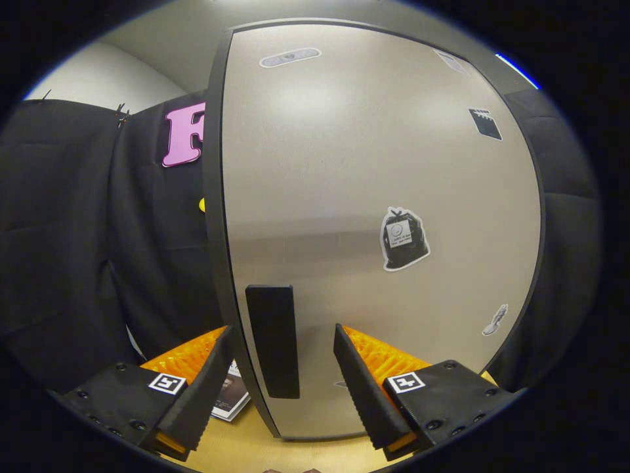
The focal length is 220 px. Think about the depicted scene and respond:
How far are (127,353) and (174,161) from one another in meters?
1.092

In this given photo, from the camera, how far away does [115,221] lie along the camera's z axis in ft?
2.085

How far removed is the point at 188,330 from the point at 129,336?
0.373 m

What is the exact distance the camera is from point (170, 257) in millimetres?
707

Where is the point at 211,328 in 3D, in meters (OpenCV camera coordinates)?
(-0.436, 0.460, 0.751)

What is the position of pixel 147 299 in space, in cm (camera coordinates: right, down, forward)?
(-74.9, 33.0, 68.7)

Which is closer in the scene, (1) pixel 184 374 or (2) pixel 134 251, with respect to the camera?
(1) pixel 184 374

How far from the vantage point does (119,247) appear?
643 mm

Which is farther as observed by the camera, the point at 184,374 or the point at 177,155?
the point at 177,155

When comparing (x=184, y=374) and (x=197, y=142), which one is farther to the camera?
(x=197, y=142)

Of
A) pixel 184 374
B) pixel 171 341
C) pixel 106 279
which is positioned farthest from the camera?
pixel 171 341

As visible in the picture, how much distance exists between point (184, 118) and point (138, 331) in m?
1.215

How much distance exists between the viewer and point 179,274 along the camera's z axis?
2.346 ft

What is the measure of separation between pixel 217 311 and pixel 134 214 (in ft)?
2.038

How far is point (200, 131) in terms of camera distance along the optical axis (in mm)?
719

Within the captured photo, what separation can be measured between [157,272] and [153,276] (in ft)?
0.107

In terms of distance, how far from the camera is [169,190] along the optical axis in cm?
70.5

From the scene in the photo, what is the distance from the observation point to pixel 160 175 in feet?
2.279

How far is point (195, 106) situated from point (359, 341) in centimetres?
114.5

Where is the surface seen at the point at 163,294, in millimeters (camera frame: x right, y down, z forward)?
(-646, 288, 704)

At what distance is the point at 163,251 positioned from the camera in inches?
27.60

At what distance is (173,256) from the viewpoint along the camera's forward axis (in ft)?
2.327

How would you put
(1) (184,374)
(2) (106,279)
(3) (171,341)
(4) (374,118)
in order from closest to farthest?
(1) (184,374), (4) (374,118), (2) (106,279), (3) (171,341)
